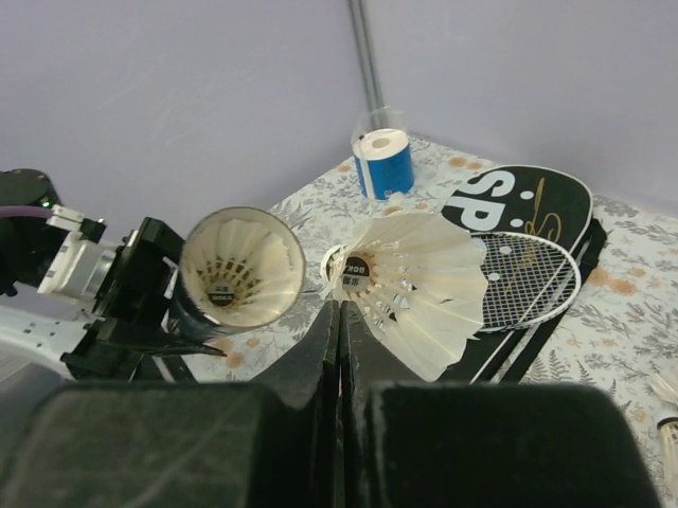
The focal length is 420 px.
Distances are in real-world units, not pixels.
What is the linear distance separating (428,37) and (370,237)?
0.786m

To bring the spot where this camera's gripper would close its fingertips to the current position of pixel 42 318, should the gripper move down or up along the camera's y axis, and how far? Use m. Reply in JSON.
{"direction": "down", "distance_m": 0.057}

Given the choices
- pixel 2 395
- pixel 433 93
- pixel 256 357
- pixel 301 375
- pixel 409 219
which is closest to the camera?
pixel 301 375

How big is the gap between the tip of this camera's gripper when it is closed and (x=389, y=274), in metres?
0.042

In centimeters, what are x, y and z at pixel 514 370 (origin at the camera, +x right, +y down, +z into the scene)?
(21.5, 14.1, 51.8)

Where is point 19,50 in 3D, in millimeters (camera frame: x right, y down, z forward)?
(-467, -301, 593)

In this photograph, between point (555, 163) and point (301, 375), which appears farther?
point (555, 163)

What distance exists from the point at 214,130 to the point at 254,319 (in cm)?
69.7

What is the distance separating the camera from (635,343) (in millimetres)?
510

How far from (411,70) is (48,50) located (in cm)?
66.3

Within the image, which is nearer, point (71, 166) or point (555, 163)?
point (71, 166)

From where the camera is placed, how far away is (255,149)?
89.6cm

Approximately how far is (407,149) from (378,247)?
65.5 cm

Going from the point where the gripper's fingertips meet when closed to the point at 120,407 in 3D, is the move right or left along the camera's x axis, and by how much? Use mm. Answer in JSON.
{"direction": "left", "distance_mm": 16}

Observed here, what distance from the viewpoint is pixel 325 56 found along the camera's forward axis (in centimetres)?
90.4

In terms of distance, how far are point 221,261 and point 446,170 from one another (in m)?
0.711

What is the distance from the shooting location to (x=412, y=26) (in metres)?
0.827

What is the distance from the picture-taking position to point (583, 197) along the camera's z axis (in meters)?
0.681

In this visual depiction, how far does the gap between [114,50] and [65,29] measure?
0.068 meters

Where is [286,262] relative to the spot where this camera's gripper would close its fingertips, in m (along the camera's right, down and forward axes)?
(-0.031, -0.017, 0.088)

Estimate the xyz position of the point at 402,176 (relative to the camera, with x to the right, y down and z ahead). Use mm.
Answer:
(115, -161, 813)

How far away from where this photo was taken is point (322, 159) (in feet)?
3.352

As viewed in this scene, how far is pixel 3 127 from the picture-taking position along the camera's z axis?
2.023ft

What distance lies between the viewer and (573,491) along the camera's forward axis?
29 mm

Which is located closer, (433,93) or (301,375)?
(301,375)

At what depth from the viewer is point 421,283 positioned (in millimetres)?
184

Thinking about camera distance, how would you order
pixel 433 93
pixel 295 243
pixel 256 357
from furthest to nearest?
pixel 433 93 > pixel 256 357 > pixel 295 243
